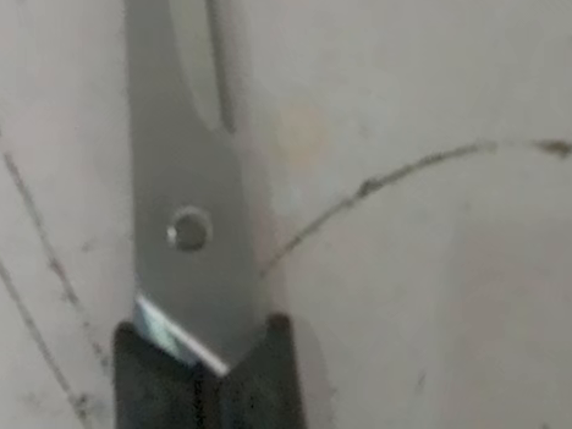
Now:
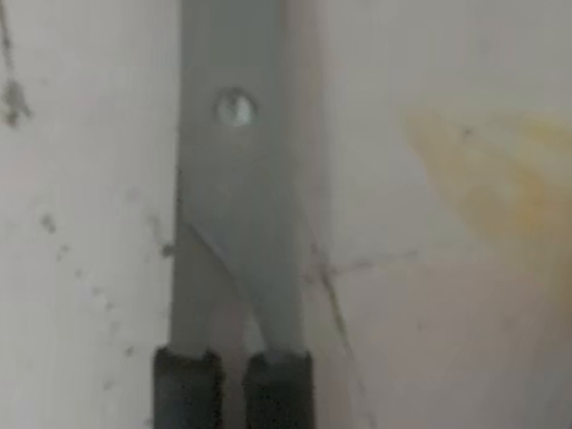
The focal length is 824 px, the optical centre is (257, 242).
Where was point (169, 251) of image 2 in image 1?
out of view
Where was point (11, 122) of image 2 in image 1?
out of view
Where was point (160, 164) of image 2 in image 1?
out of view
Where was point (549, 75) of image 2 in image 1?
out of view
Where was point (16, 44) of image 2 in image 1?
out of view
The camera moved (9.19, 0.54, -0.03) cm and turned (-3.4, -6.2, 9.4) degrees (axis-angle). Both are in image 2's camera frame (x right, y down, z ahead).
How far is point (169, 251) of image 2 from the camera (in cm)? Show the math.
In image 1: out of view, so can't triangulate
Depth ≈ 8.8 cm
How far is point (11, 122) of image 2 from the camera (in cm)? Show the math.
In image 1: out of view, so can't triangulate
Depth ≈ 8.4 cm
